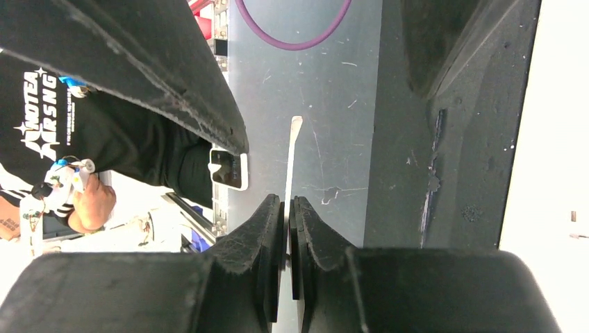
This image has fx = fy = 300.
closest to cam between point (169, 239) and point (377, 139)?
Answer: point (377, 139)
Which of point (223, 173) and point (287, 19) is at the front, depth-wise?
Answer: point (287, 19)
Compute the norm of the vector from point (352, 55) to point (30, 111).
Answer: 964 millimeters
